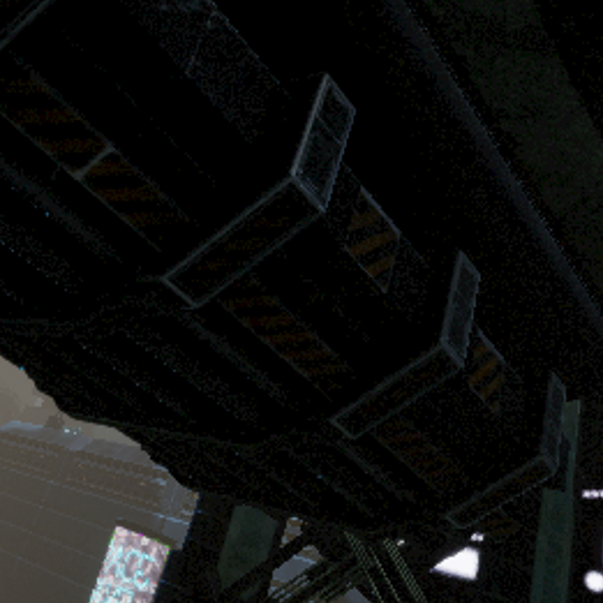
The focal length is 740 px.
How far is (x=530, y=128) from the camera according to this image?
440cm

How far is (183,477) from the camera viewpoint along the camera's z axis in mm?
5905

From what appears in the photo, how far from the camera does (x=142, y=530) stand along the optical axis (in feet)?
77.1

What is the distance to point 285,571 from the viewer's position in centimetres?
2190

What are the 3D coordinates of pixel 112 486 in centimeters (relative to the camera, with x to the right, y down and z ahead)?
(-711, 668, 2734)

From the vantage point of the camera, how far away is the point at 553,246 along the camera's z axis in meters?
4.66

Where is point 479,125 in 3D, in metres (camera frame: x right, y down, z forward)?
(0.84, -0.89, 3.88)

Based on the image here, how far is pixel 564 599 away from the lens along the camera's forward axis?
251 inches

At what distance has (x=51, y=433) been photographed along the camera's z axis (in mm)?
30766

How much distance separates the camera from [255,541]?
7663 mm

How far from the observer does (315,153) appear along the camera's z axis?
290cm
